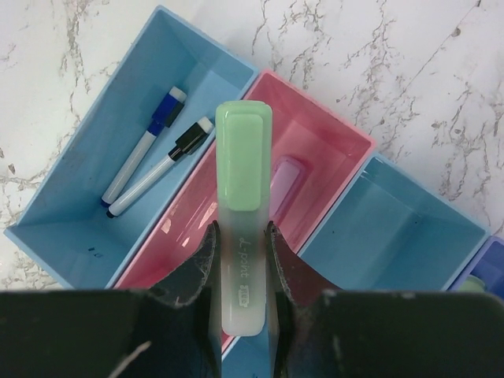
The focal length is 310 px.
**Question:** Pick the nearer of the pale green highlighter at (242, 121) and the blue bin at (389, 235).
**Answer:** pale green highlighter

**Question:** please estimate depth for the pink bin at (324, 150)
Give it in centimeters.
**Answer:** 23.2

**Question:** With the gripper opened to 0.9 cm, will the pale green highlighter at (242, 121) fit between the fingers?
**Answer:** no

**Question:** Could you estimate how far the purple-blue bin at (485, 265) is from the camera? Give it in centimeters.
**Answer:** 22.2

